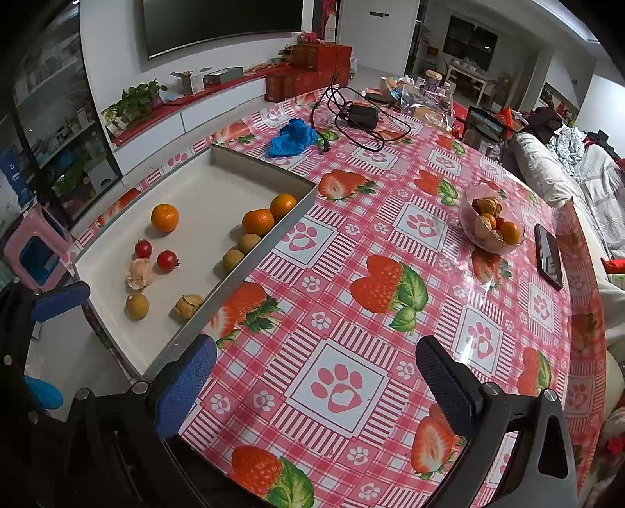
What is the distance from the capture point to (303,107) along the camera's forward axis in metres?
0.499

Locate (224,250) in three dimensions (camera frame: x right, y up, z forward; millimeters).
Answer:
(-103, 19, 262)

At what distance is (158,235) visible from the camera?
0.267 metres

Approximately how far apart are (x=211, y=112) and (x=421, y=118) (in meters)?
1.521

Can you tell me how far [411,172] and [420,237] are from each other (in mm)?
156

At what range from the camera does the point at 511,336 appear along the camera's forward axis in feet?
0.745

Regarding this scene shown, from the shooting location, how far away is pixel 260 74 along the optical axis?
1577mm

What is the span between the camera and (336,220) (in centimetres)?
30.2

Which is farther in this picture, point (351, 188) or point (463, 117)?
point (463, 117)

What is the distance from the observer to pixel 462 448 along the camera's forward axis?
0.514 feet

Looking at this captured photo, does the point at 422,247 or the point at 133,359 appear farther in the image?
the point at 422,247

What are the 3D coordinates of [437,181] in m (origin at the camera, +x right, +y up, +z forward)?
(0.226, 0.158, 0.383)

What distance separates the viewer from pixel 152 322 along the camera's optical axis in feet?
0.678

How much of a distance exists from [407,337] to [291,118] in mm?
459

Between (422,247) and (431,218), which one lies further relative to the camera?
(431,218)

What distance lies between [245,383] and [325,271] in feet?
0.460

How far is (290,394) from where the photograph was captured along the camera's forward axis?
189 mm

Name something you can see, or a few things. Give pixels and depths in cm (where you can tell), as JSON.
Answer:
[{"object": "blue glove", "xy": [291, 138], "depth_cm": 39.9}, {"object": "shallow white tray", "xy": [195, 184], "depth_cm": 32.3}, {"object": "clear glass bowl", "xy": [493, 227]}, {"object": "phone", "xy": [549, 257]}]
